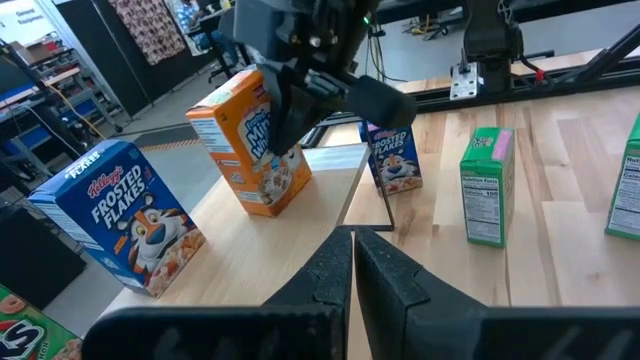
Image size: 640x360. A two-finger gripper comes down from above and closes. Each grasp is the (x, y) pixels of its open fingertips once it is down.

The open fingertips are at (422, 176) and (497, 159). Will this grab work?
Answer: No

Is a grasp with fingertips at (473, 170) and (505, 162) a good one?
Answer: No

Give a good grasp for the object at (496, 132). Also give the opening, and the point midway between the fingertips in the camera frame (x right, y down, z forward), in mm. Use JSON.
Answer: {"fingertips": [[449, 173], [531, 158]], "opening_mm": 84, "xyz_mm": [185, -18, 358]}

